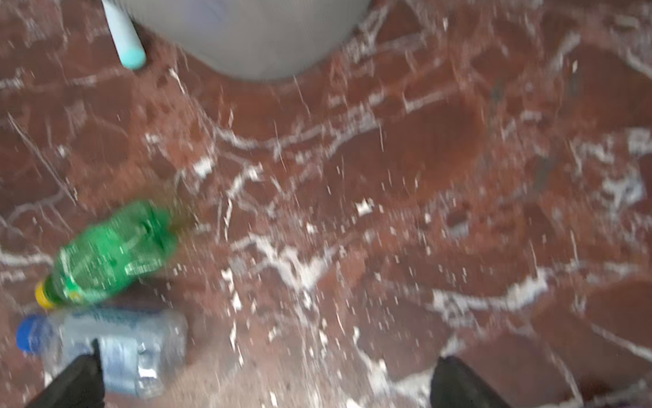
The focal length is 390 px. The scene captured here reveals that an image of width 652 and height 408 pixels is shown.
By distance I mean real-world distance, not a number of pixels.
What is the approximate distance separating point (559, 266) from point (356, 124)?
184 mm

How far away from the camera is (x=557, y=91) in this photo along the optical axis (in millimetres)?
338

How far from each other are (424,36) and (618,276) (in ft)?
0.734

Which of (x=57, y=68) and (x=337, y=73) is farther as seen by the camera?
(x=57, y=68)

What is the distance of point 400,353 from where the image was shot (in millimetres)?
350

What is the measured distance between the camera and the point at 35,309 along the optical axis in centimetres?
39.2

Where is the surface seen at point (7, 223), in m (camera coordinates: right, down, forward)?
(-0.361, 0.023, 0.398)

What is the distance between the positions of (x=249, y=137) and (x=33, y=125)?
26.4cm

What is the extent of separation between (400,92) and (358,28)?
0.227ft

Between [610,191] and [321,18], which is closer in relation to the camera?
[321,18]

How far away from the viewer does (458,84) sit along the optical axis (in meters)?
0.346

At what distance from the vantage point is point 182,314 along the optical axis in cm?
37.2

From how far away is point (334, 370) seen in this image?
0.356m

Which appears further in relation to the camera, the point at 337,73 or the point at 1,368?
the point at 1,368

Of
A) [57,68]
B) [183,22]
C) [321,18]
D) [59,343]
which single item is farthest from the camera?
[57,68]

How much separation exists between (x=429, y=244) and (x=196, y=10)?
25.1cm

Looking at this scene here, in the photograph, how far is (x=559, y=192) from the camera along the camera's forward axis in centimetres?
33.8

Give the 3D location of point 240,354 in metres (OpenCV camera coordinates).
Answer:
(-0.081, 0.126, 0.365)

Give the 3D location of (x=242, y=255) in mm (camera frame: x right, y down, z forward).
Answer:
(-80, 44, 366)

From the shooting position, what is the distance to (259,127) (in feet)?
1.197

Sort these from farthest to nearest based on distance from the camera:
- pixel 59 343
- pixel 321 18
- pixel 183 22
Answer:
pixel 59 343 > pixel 321 18 > pixel 183 22

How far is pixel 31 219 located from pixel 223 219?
22.9 centimetres

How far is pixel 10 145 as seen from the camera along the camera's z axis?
0.399 metres
